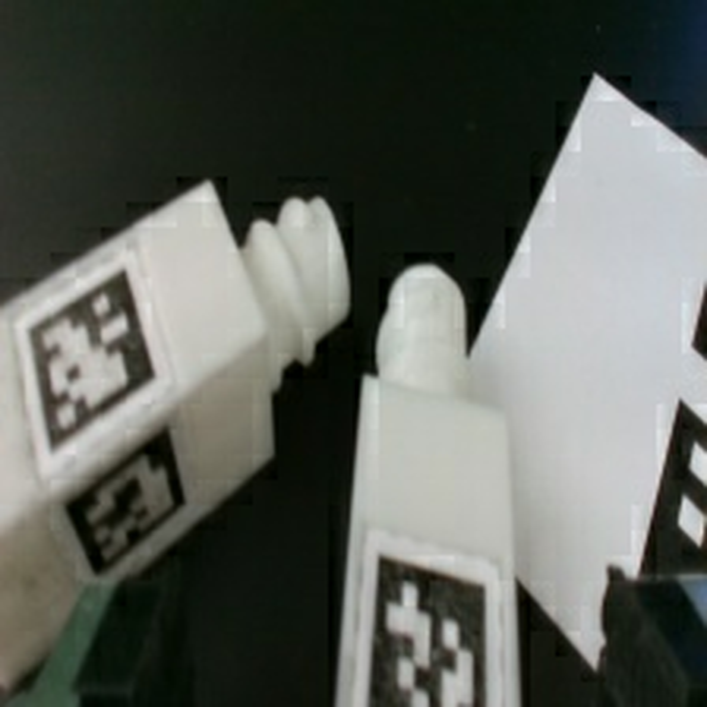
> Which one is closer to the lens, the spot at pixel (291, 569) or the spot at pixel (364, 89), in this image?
the spot at pixel (291, 569)
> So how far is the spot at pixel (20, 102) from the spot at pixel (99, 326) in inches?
3.8 inches
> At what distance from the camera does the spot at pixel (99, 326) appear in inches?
4.1 inches
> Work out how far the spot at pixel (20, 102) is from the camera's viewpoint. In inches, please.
6.5 inches
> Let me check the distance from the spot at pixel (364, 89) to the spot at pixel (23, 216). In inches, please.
4.4 inches
